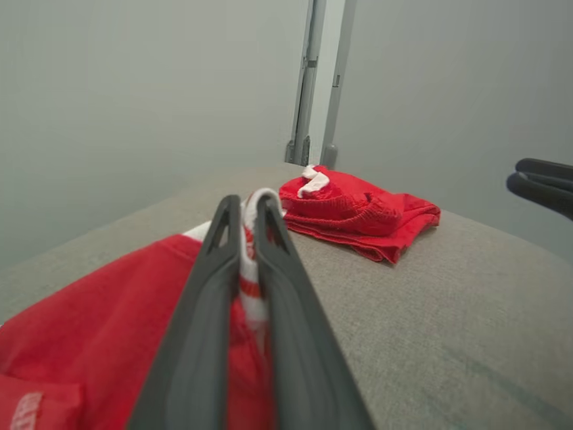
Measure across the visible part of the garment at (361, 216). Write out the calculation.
Real size ≈ 15.6 cm
Edges: (279, 189), (416, 235)
Size in the image = √((416 - 279)² + (235 - 189)²) = 145 px
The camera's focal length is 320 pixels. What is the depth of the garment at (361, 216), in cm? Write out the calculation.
Depth = focal length · real size / size in the image = 320 · 15.6 / 145 = 34.4 cm
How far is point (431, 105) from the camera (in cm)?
79.1
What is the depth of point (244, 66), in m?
0.830
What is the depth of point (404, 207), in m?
0.370
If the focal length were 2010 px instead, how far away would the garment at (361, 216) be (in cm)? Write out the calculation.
Depth = focal length · real size / size in the image = 2010 · 15.6 / 145 = 216.2 cm
